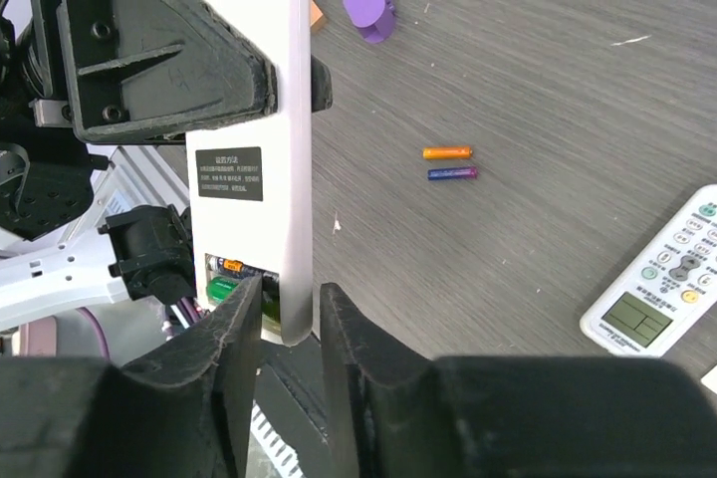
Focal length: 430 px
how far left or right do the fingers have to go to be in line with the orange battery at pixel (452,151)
Roughly 14.4 centimeters right for the orange battery at pixel (452,151).

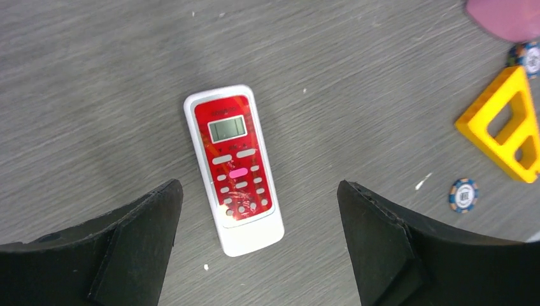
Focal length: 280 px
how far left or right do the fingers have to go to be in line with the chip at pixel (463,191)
Roughly 22.3 centimeters right for the chip at pixel (463,191).

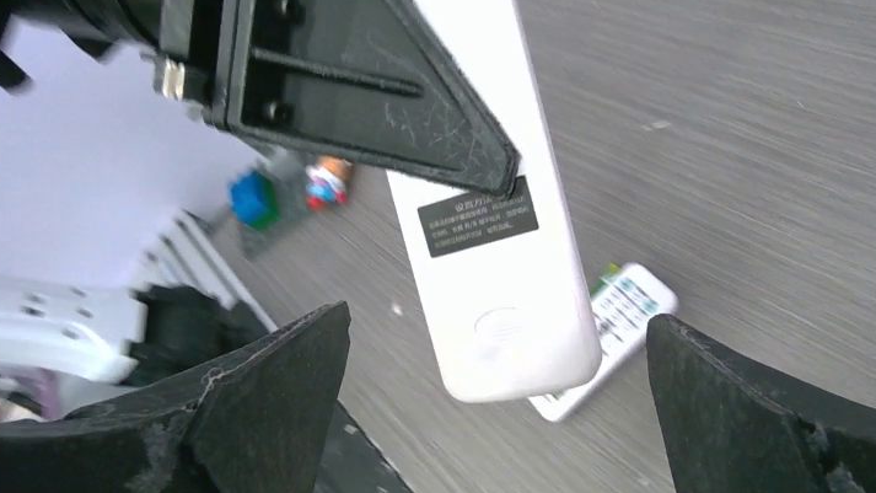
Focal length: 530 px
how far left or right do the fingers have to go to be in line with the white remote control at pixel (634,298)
Roughly 9.8 centimeters right for the white remote control at pixel (634,298).

